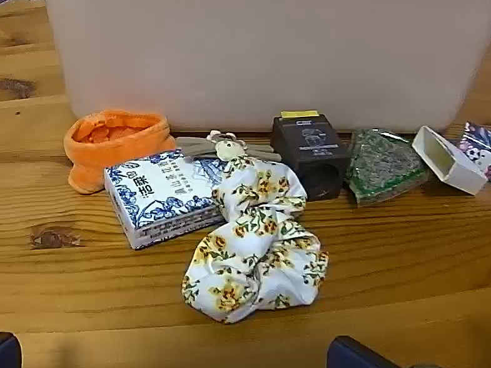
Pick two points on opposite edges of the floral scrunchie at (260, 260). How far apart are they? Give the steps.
Real span ≈ 7.5 cm
Opposite edges: (239, 320), (290, 169)
Span in the image = √((290 − 239)² + (320 − 169)²) = 159 px
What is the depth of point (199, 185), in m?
0.23
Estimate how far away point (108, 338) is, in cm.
20.3
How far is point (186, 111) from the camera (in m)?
0.28
